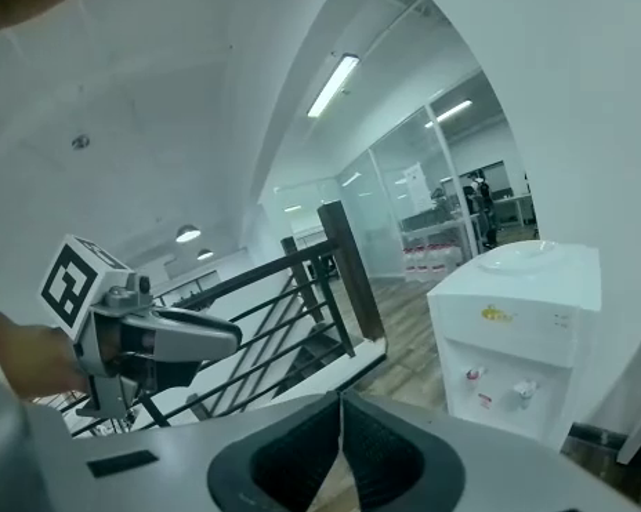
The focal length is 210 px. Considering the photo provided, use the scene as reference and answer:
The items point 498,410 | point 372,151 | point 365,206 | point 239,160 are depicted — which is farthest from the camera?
point 365,206

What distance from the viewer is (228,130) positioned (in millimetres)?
2918

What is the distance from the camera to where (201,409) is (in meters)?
2.058

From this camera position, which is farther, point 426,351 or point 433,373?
point 426,351

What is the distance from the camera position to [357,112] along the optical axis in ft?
10.483

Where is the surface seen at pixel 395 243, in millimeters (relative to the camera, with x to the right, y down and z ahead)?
(1341, -248, 3629)

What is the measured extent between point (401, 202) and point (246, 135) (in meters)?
2.450

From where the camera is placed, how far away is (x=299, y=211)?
14.074 feet

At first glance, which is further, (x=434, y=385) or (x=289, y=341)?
(x=289, y=341)

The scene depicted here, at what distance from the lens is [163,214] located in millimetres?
4647

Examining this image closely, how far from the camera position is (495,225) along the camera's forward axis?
346.9cm

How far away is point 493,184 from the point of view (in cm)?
430.4

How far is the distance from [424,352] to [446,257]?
1.645 meters

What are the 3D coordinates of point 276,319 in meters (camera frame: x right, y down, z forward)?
(-0.598, 0.840, 2.711)

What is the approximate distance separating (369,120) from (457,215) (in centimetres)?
200.0

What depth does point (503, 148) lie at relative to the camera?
379.8cm

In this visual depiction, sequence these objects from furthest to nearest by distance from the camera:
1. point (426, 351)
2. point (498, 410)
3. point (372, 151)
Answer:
1. point (372, 151)
2. point (426, 351)
3. point (498, 410)

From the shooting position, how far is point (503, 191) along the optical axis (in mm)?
4113

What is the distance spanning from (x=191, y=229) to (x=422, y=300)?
437.8cm

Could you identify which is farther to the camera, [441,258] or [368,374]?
[441,258]

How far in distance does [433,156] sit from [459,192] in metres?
0.642

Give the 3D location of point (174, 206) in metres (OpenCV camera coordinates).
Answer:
(-3.459, -1.274, 4.587)

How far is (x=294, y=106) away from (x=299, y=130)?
6.699 ft
